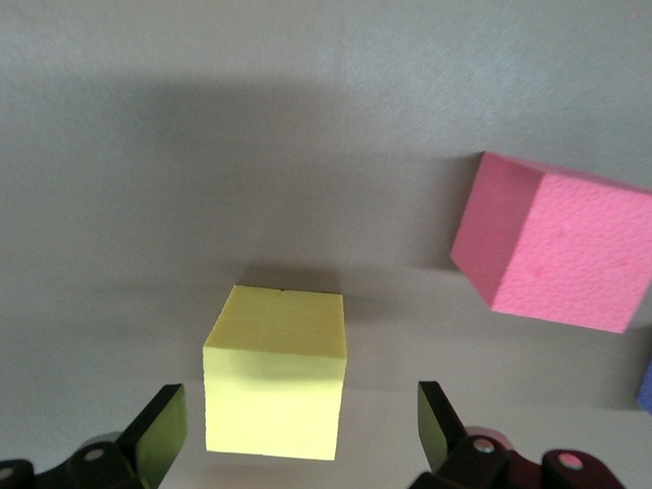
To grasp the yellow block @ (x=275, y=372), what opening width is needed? 61 mm
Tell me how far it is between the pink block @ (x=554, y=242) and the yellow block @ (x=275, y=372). 126 mm
